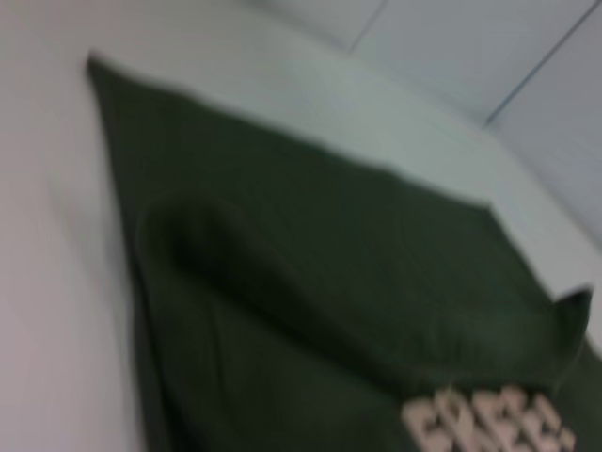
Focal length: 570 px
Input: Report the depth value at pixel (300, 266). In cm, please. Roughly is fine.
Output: 40
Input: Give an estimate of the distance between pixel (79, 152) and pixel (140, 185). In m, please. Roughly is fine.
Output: 0.04
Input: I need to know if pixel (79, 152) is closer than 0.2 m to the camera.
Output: No.
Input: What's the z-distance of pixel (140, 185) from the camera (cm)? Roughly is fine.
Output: 36
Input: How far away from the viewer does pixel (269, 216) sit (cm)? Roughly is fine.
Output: 42
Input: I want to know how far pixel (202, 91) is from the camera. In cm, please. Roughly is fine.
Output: 51
